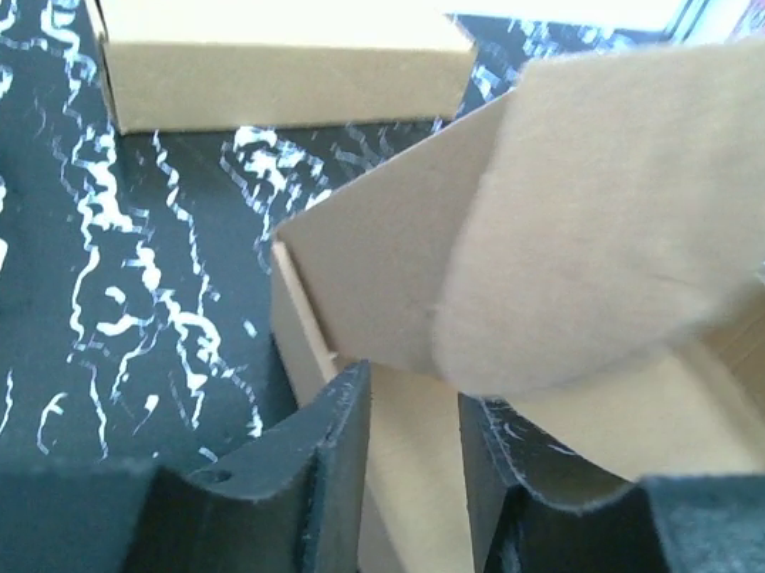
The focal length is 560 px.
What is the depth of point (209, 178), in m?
0.351
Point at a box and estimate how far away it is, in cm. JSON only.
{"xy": [205, 50], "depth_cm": 34.2}
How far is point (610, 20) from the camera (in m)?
0.741
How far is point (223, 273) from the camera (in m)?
0.303
